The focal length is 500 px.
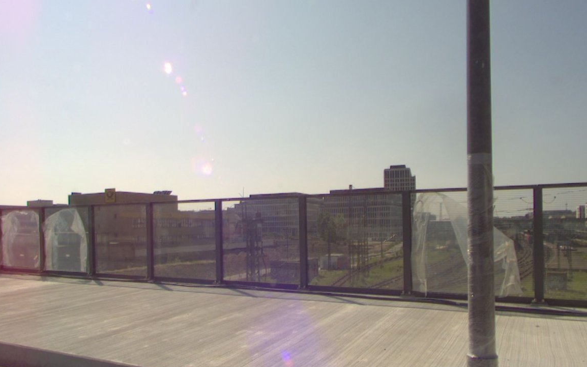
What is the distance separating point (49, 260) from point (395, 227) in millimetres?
9480

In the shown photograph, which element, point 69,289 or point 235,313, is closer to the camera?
point 235,313

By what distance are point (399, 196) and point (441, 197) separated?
68 cm

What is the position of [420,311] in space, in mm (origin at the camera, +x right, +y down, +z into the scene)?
(1878, 1850, 7590)

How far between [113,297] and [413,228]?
567 cm

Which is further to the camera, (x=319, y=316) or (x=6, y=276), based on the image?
(x=6, y=276)

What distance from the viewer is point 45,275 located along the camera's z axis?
12.6 meters

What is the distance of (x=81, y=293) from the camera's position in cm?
944

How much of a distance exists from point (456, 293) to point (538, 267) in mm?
1282

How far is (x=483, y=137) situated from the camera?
14.1 ft

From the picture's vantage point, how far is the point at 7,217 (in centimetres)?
1405

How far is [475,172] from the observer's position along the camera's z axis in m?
4.30

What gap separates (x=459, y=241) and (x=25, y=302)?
7.76 meters

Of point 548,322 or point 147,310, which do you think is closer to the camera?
point 548,322

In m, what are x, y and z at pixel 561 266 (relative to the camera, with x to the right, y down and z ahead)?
(4.06, 1.25, 8.05)

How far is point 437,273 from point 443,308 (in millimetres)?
967

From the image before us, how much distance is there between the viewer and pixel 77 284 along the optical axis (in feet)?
35.6

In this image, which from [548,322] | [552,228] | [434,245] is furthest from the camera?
[434,245]

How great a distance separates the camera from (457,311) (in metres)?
7.67

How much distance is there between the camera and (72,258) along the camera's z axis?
12.8 meters

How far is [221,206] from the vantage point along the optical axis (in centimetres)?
1075

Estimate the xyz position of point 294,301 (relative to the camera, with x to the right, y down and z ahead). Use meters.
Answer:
(0.00, 1.96, 8.56)

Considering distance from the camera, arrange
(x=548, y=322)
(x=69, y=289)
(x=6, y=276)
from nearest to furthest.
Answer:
(x=548, y=322) < (x=69, y=289) < (x=6, y=276)
